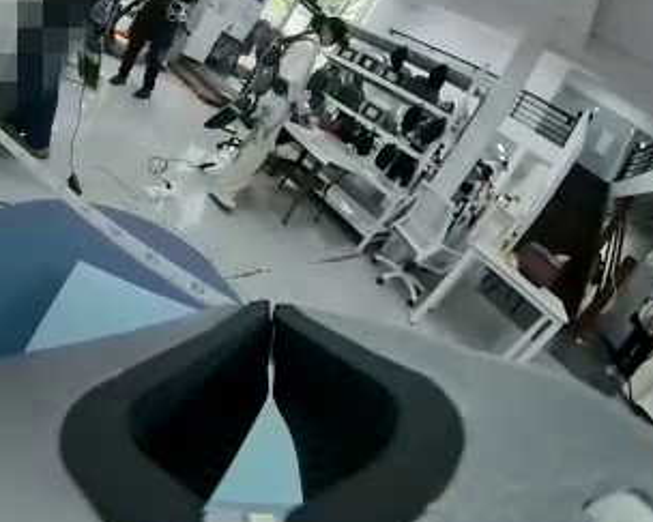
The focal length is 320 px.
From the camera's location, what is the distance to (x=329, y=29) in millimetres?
1745

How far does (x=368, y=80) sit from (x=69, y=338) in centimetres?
308.5

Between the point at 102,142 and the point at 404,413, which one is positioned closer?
the point at 404,413

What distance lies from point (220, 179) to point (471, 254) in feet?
5.796

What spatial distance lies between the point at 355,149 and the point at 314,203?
66.6cm

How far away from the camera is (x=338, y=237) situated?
284.7cm

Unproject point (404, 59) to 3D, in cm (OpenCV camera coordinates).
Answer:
(72.5, -164.4, 237.7)

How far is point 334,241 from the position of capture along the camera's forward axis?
2726 mm

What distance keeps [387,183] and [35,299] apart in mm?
2615

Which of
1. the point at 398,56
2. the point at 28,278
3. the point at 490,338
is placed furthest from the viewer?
the point at 490,338

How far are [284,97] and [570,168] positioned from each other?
3.946m

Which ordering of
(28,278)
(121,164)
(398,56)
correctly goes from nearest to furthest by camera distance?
(28,278), (121,164), (398,56)

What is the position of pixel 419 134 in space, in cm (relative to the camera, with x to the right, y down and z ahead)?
(78.0, -97.4, 246.6)

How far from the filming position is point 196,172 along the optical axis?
2.197 meters

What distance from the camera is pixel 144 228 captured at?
0.570 m

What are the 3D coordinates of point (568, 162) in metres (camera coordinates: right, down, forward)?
(3.022, -0.984, 3.528)

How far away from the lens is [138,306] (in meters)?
0.375

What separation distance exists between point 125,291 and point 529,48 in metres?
3.292

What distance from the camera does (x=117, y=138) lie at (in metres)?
1.818

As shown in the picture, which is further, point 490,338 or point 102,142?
point 490,338

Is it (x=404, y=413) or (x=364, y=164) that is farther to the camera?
(x=364, y=164)

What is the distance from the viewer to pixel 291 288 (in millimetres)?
1901

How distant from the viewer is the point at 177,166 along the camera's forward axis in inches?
81.98
